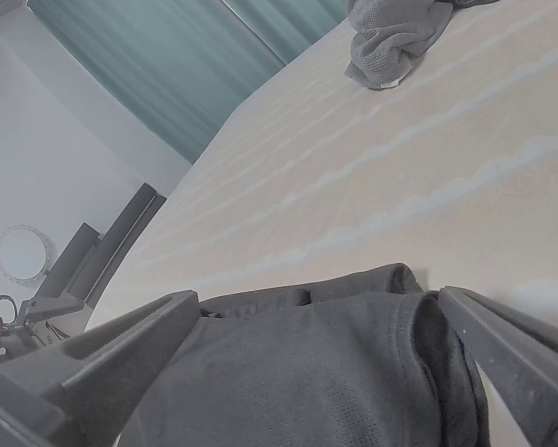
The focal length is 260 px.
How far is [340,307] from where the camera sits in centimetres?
13.3

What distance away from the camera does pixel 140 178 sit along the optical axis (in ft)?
7.836

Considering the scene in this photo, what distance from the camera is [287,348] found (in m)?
0.142

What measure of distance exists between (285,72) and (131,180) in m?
2.027

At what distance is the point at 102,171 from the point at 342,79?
2.627m

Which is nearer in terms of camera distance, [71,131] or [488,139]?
[488,139]

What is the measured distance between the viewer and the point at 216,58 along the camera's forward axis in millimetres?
1613

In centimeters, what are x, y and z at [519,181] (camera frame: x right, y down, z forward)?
(12.6, -1.6, 10.5)

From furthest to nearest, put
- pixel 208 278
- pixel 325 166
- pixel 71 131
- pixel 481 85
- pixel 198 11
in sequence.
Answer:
pixel 71 131
pixel 198 11
pixel 208 278
pixel 325 166
pixel 481 85

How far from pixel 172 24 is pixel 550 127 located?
2.102 meters

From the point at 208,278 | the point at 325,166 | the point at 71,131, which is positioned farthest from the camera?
the point at 71,131

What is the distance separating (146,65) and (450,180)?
2426 millimetres

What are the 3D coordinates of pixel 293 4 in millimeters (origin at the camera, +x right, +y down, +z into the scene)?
(51, -1210, 1163)

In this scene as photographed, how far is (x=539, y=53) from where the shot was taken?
0.114m

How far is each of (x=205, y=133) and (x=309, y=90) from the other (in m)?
1.980

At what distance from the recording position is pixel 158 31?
153.6cm

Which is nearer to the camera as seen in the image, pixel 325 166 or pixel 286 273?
pixel 286 273

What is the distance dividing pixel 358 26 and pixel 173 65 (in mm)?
2018

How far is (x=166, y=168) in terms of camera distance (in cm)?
254.1

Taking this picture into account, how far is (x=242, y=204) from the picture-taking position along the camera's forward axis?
396mm

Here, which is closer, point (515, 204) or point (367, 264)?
point (515, 204)

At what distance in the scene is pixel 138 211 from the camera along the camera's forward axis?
2.336 m

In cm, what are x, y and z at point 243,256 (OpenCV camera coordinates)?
(-3.9, 3.6, 29.8)
